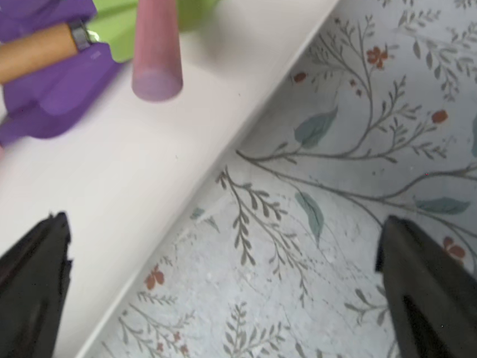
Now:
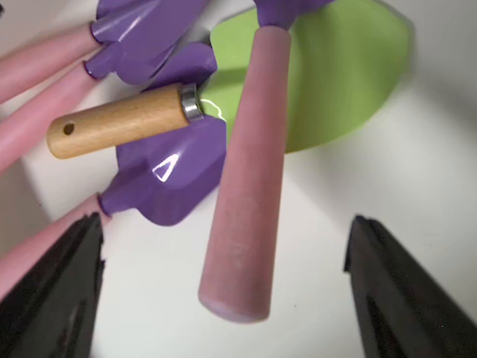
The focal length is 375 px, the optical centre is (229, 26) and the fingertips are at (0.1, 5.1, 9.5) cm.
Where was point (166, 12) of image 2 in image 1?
out of view
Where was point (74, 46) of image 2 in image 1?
out of view
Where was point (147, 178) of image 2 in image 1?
[36, 112]
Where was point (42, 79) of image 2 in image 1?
out of view
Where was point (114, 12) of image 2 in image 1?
out of view
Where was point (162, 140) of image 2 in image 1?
[49, 79]
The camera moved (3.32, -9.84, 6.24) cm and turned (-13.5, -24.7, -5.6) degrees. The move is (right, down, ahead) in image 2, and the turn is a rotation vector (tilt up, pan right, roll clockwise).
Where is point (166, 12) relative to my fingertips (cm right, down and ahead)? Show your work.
In image 1: out of view, so can't triangulate
Depth by eye: about 21.2 cm
Right of the camera = (x - centre x) * depth / focal length = (166 - 229) * 21.2 / 375 = -3.6 cm
Down from the camera = (y - centre y) * depth / focal length = (12 - 26) * 21.2 / 375 = -0.8 cm
From the fingertips = (right, down, depth) - fingertips = (-3.6, -0.8, 21.2) - (0.1, 5.1, 9.5) = (-3.7, -5.9, 11.7) cm
Between the fingers? no
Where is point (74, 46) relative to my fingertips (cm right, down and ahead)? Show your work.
In image 1: out of view, so can't triangulate
Depth by eye: about 23.2 cm
Right of the camera = (x - centre x) * depth / focal length = (74 - 229) * 23.2 / 375 = -9.6 cm
Down from the camera = (y - centre y) * depth / focal length = (46 - 26) * 23.2 / 375 = 1.2 cm
From the fingertips = (right, down, depth) - fingertips = (-9.6, 1.2, 23.2) - (0.1, 5.1, 9.5) = (-9.7, -3.9, 13.7) cm
Between the fingers? no
